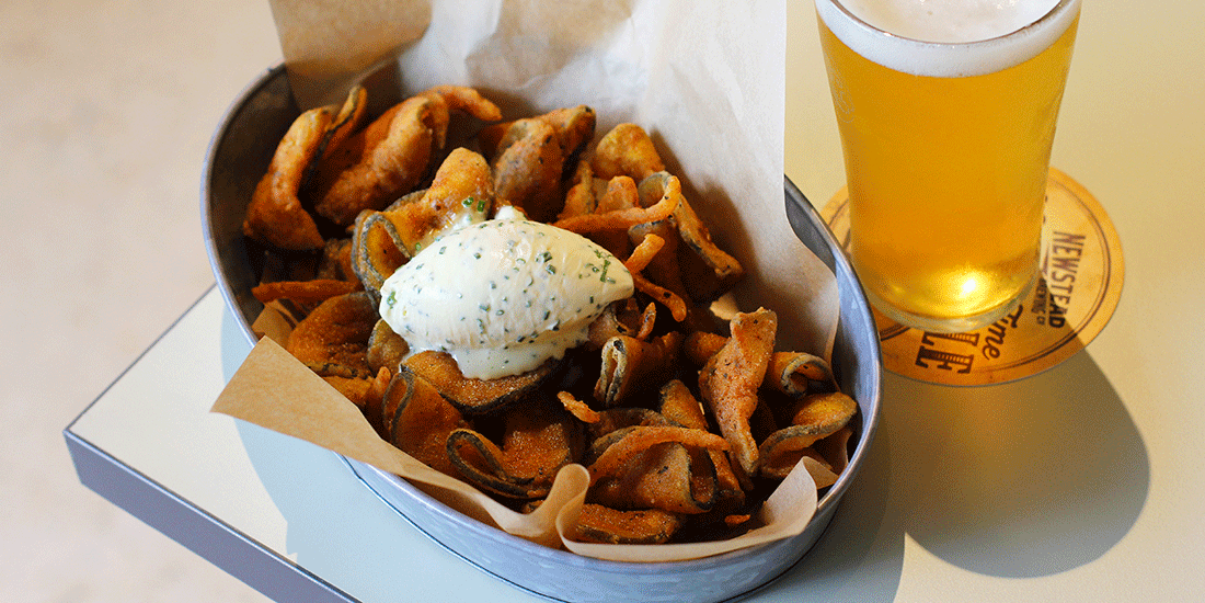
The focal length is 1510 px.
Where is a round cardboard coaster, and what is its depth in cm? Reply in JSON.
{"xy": [1037, 315], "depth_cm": 48.9}
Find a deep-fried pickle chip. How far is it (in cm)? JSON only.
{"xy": [392, 152], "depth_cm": 49.8}
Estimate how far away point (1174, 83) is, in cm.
54.4
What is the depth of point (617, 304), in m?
0.452
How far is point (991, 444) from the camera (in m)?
0.460
